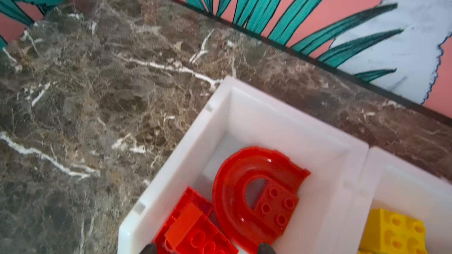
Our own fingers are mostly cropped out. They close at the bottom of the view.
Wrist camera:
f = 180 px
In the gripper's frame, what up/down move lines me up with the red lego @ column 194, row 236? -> 3.2 cm down
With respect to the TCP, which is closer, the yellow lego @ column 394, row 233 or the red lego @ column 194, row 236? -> the red lego
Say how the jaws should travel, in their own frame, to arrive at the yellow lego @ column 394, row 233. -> 15.0 cm to the right, 3.3 cm down, 3.7 cm forward
